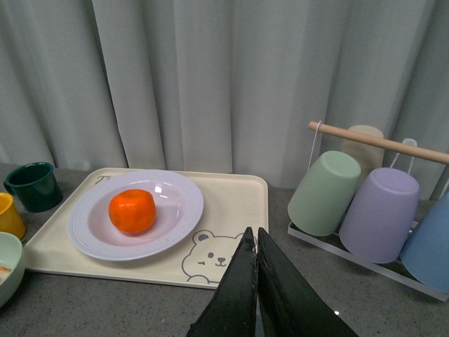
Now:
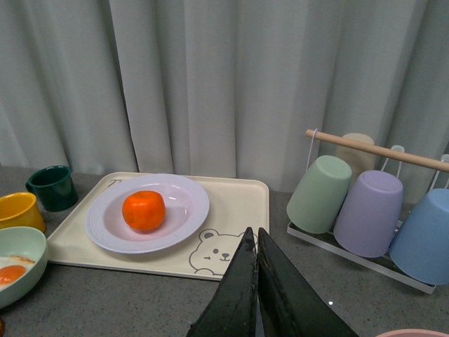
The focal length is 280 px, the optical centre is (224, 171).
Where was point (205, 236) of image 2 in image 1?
[200, 238]
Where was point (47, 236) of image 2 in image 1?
[26, 241]
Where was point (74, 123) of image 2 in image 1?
[56, 116]
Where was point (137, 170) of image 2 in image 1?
[127, 166]
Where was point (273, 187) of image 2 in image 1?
[272, 182]
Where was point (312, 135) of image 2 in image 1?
[316, 128]
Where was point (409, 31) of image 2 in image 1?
[424, 10]
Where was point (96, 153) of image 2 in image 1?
[82, 148]
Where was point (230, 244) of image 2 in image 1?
[226, 247]
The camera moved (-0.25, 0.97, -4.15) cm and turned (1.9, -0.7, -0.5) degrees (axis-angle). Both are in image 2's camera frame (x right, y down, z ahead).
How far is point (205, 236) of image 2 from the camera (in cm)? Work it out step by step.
Match in image 1: (200, 238)
Lens distortion: small
With the camera's turn undone = (200, 238) rotated by (-1.9, 0.7, 0.5) degrees = (203, 248)
Parallax in y = 248 - 236 = 12 px
Pixels from centre = 248 - 171 = 77 px
Depth = (focal length × move down - pixels from centre × move ahead) / parallax = (280 × 0.97 - 77 × (-4.15)) / 12 = (271.6 - (-319.55)) / 12 = 591.15 / 12 = 49.3 cm
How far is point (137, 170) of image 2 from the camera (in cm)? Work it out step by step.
Match in image 1: (127, 166)
Lens distortion: small
With the camera's turn undone = (127, 166) rotated by (-1.9, 0.7, 0.5) degrees = (131, 174)
Parallax in x = 131 - 137 = -6 px, too small to triangulate
Estimated depth ≈ 67.2 cm
